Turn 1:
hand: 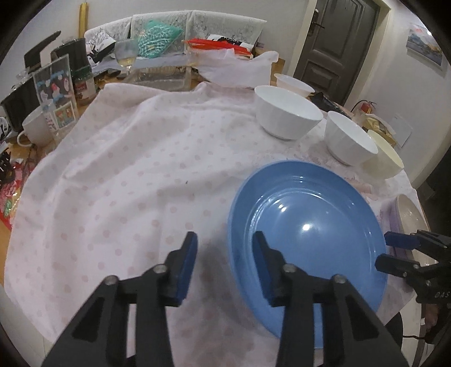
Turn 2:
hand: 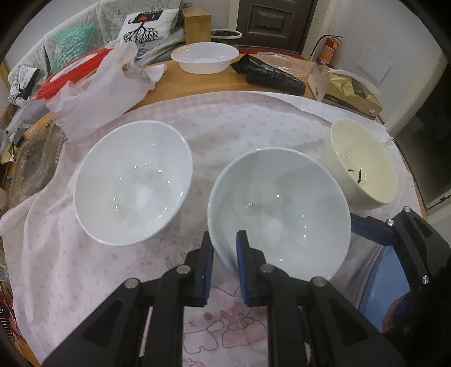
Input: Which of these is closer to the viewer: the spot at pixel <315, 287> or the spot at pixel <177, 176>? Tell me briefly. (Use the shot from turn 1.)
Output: Closer: the spot at pixel <315, 287>
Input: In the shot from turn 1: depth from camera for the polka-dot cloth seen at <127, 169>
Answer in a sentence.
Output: That's 7.0 in.
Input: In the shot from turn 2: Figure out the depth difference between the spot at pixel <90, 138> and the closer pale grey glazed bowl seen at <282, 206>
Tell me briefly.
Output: Around 1.5 in deeper.
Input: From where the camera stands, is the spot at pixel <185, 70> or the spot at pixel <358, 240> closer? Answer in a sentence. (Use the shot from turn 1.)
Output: I'd say the spot at pixel <358, 240>.
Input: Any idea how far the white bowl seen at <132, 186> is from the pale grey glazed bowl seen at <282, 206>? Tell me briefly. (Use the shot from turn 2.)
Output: Just about 6.6 in.
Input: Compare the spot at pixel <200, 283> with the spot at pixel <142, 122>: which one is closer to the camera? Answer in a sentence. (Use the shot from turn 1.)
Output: The spot at pixel <200, 283> is nearer.
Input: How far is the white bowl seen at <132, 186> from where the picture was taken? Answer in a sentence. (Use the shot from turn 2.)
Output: I'd estimate 7.2 in.
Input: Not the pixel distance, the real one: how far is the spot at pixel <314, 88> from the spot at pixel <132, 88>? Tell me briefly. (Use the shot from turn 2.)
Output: 13.4 in
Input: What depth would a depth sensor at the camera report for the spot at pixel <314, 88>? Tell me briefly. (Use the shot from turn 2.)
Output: 11.0 in, roughly.
